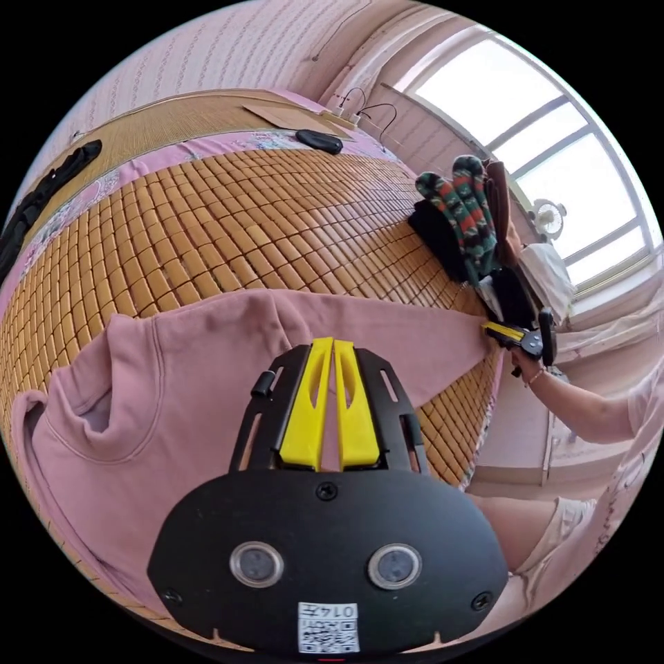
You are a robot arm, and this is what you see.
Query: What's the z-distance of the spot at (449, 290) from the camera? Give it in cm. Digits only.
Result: 46.3
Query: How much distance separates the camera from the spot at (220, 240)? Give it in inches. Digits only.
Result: 8.6
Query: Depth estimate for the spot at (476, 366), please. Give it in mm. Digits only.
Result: 431
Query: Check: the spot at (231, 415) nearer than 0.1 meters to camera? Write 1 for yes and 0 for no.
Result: 0
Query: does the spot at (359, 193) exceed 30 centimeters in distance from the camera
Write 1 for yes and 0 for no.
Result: 1
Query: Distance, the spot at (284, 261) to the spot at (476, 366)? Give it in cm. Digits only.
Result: 50.8
